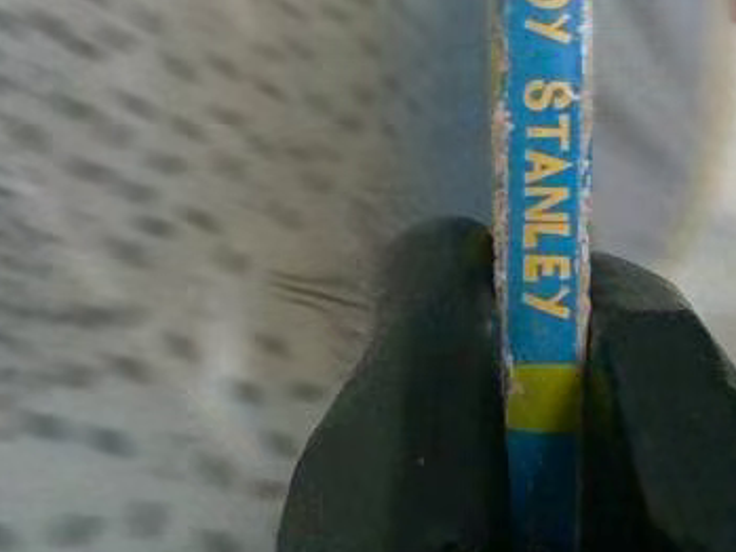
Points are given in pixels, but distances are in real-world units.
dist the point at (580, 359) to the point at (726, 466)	1.6 cm
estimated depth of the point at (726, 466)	6.0 cm
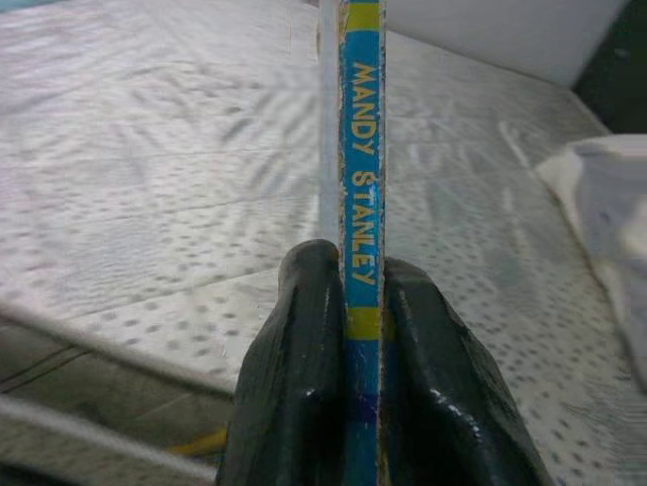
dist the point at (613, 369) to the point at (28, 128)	68.9 cm
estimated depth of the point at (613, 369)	42.6 cm
